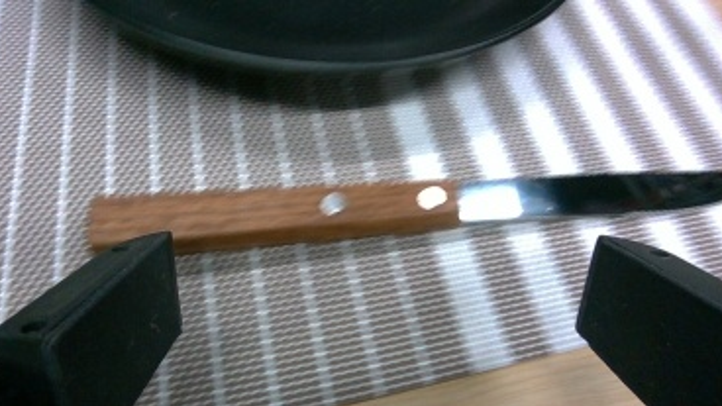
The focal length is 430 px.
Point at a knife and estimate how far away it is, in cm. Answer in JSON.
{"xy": [395, 201], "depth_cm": 11.6}
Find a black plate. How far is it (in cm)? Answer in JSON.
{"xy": [316, 30], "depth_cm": 14.6}
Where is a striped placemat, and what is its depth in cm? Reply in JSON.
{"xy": [336, 314], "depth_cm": 11.3}
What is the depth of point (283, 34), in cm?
14.3
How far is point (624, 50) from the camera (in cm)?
16.3
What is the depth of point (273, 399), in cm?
10.3
